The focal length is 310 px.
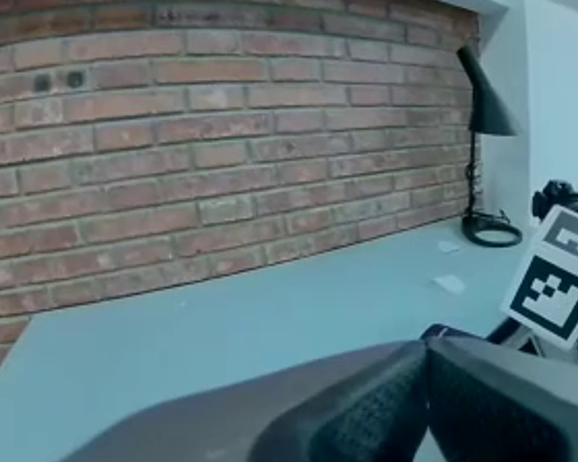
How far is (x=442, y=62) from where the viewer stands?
0.75 metres

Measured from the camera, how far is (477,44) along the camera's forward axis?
2.475ft

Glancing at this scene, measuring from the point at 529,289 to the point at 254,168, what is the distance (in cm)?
61.9

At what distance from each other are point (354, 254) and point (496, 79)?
2.303 feet

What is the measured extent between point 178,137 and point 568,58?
1.18 meters

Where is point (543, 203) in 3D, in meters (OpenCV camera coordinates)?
(0.348, -0.030, 0.335)

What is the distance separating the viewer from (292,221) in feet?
2.52

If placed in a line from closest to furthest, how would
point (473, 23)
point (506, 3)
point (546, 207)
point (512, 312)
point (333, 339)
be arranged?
point (512, 312), point (546, 207), point (333, 339), point (506, 3), point (473, 23)

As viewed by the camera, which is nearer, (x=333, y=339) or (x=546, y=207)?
(x=546, y=207)

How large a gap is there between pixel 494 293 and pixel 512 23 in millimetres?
796

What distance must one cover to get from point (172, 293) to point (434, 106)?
81.4cm

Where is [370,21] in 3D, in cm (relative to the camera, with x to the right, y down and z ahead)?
(16.8, -53.1, 67.6)

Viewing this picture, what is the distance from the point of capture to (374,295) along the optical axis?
1.854 ft

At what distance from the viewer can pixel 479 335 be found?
38.5cm

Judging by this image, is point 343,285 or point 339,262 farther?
point 339,262

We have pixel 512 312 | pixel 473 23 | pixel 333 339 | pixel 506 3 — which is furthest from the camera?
pixel 473 23

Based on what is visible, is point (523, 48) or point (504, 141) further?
point (504, 141)

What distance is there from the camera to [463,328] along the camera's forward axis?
0.41 m

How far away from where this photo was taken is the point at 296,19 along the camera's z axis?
2.115 feet

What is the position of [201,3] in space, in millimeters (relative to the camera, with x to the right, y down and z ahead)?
(-222, -458, 598)

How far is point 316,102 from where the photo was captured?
70.7 cm

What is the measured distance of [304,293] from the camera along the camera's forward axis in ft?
2.04

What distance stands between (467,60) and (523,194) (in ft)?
1.46
